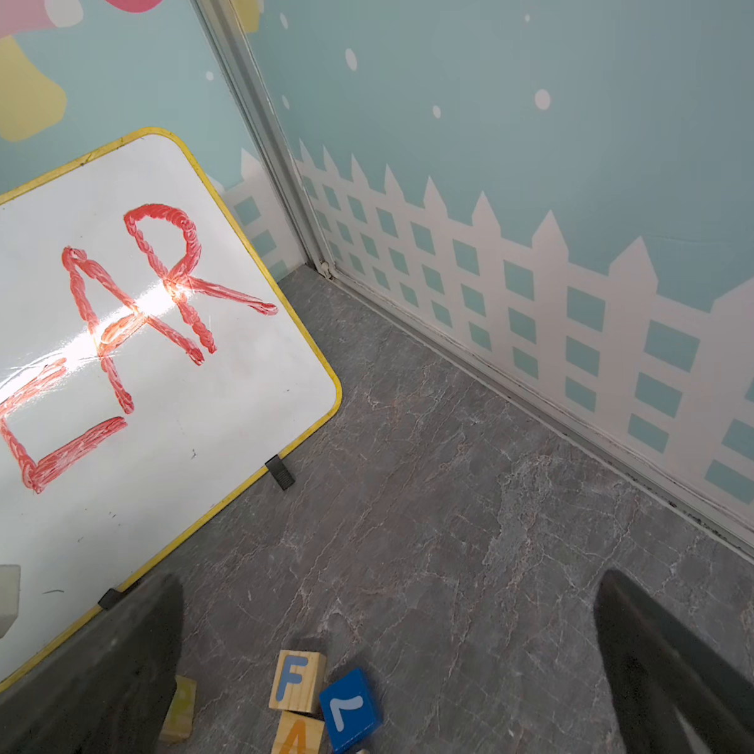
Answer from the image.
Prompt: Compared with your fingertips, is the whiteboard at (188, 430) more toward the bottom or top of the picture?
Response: The whiteboard at (188, 430) is closer to the top edge than the fingertips.

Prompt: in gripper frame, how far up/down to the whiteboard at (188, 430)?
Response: Go 12.2 cm down.

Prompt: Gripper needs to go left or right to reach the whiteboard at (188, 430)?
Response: Left, as far as I can tell.

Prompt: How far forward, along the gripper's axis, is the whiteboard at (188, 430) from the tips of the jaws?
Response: Estimated 23.9 cm.

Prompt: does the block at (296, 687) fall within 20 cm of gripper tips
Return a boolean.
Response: false

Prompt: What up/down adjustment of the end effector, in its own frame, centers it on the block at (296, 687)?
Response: The gripper should go 21.1 cm down.

